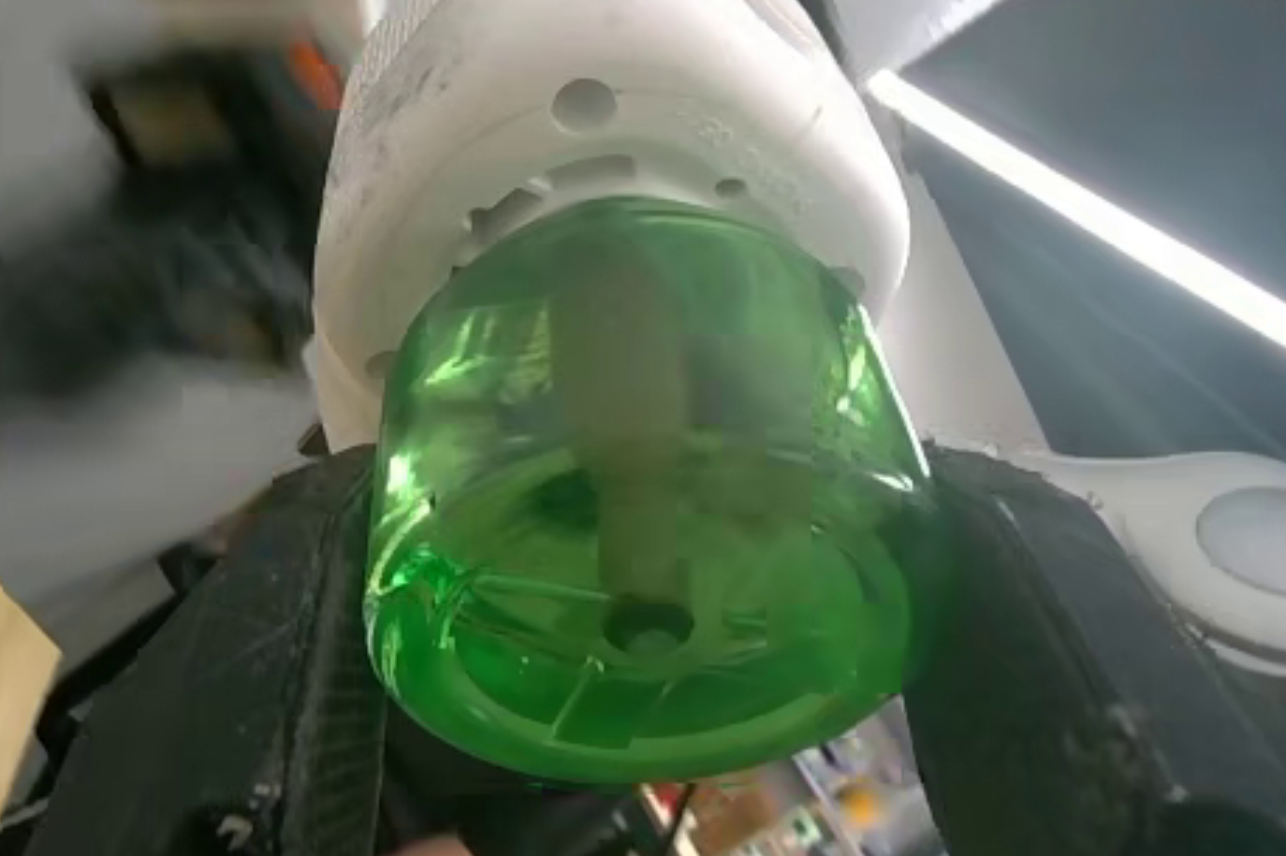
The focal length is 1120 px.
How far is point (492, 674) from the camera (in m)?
0.08
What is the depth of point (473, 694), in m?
0.08
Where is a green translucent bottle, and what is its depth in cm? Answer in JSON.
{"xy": [658, 559], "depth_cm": 7.7}
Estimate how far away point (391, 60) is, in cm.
11.1
